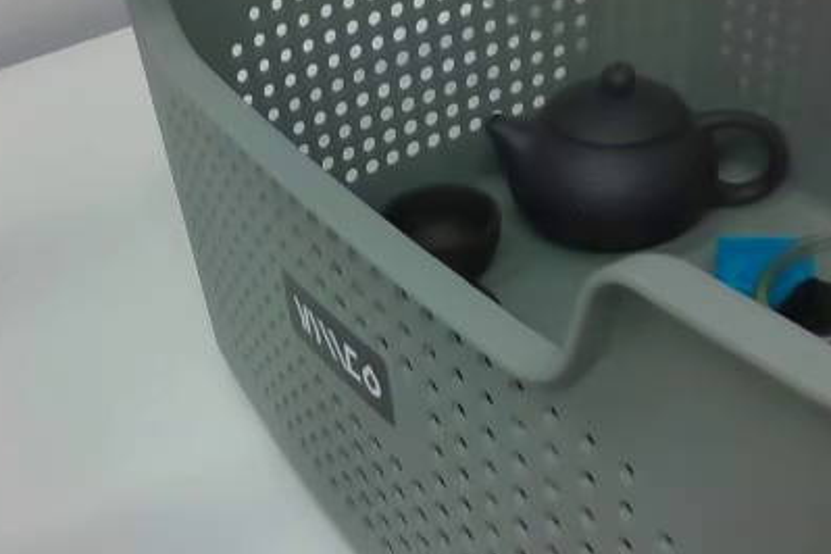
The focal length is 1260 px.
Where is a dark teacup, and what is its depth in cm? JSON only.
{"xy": [446, 228], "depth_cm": 51.3}
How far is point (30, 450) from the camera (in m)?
0.476
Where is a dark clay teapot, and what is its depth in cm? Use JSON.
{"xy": [634, 157], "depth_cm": 48.6}
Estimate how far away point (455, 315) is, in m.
0.250
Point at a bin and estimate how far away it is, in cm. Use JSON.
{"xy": [290, 219], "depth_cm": 32.6}
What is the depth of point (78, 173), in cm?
63.1
